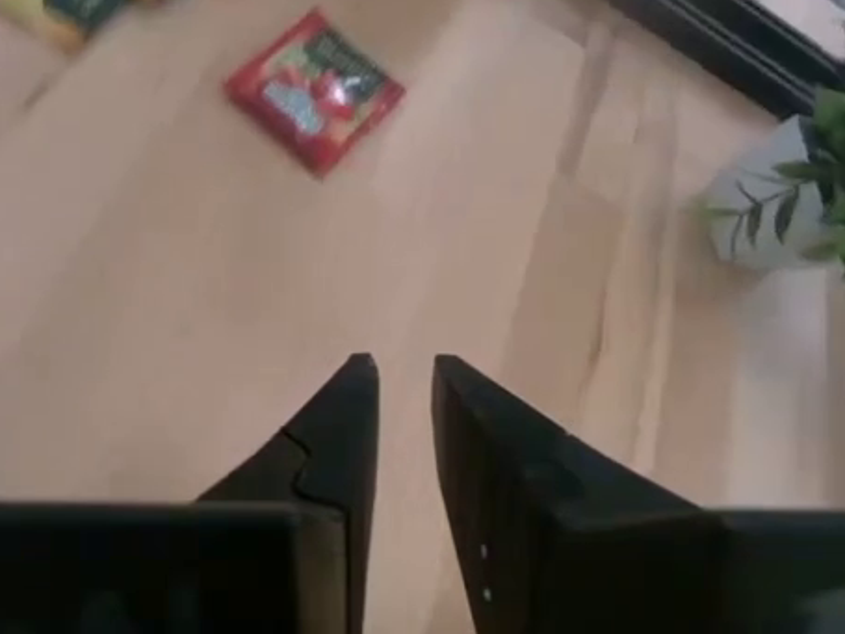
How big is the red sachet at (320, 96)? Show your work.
Actual size ≈ 6.4 cm
Opposite edges: (267, 48), (362, 134)
Apparent size = √((362 - 267)² + (134 - 48)²) = 128 px
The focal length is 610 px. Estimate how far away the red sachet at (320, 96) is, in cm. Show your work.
Depth = focal length × actual size / apparent size = 610 × 6.4 / 128 = 30.5 cm
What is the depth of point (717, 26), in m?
0.431
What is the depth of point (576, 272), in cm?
32.6
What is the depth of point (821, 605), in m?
0.037
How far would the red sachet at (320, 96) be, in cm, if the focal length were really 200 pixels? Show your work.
Depth = focal length × actual size / apparent size = 200 × 6.4 / 128 = 10.0 cm
